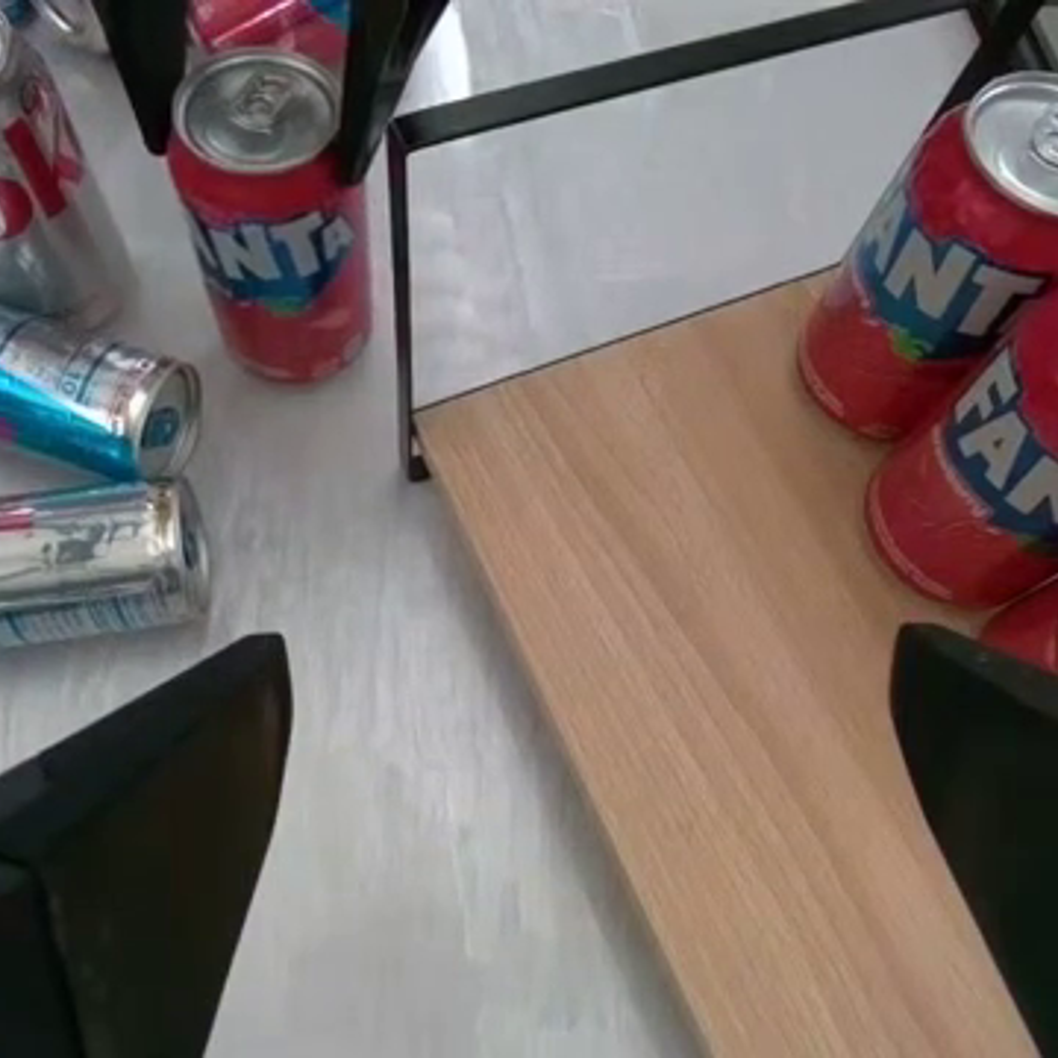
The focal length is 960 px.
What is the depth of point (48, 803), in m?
0.07
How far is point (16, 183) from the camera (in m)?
0.32
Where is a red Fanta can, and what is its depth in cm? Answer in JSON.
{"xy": [274, 207], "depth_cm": 30.2}
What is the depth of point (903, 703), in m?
0.11
